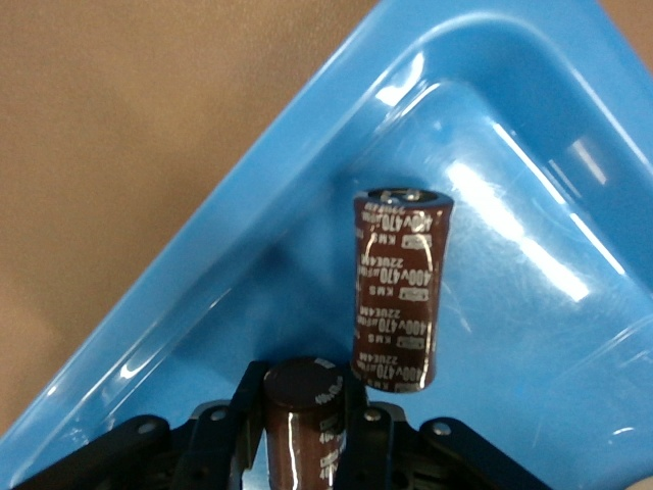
Ranking point [515, 153] and point [132, 380] by depth, the farther comes out as point [132, 380].
The range from the camera to point [199, 463] is 0.089 m.
In this image, the depth of point [49, 295] is roughly 0.152 m.
